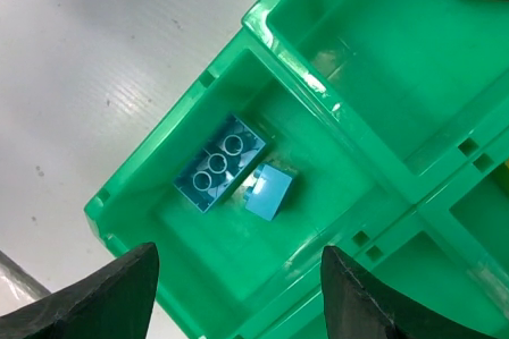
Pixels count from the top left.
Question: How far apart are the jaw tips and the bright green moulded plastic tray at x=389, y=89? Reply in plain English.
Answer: Roughly 17.5 cm.

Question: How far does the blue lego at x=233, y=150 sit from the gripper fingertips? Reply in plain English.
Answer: roughly 15.1 cm

